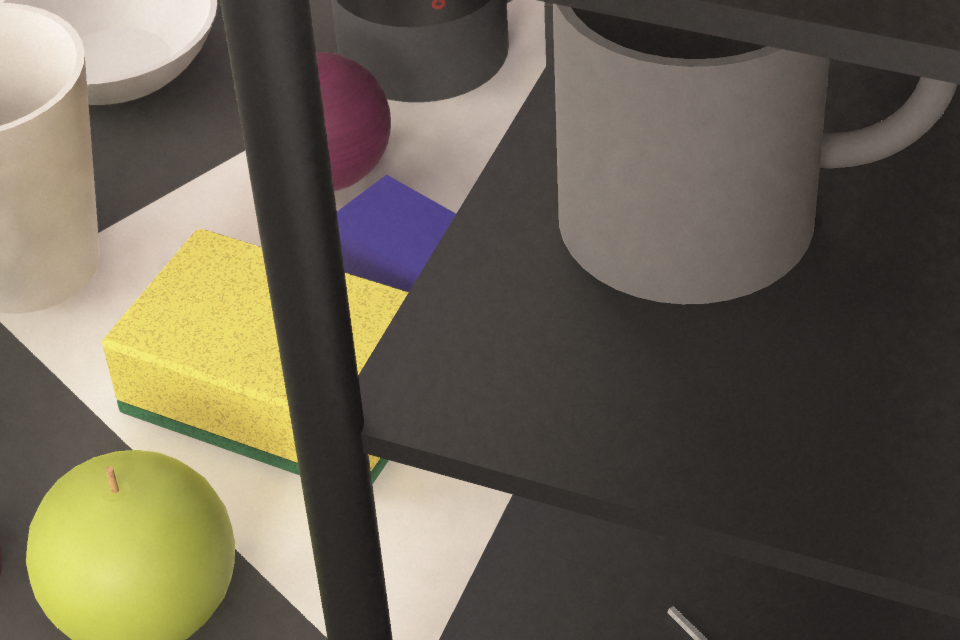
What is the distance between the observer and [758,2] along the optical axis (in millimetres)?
382

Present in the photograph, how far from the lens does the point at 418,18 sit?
84.0 centimetres

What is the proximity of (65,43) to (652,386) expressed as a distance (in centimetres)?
33.2

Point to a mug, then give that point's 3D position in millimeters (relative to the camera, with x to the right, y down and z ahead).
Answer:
[699, 154], at (55, -42, 508)

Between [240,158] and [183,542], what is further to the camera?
[240,158]

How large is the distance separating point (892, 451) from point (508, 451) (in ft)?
0.32

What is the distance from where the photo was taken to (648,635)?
2.157ft

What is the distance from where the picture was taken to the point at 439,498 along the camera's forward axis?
71.3 cm

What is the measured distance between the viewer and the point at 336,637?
22.52 inches

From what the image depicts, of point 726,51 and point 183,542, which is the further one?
point 183,542

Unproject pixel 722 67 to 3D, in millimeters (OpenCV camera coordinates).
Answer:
(59, -61, 489)

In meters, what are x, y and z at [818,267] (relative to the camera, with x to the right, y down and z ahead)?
(0.093, -0.014, 0.553)

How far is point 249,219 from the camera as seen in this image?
0.82m

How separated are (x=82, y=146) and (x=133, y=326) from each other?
0.08 meters

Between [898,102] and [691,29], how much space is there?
0.23 m

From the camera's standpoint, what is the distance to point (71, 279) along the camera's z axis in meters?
0.79

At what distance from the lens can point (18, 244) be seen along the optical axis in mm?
760
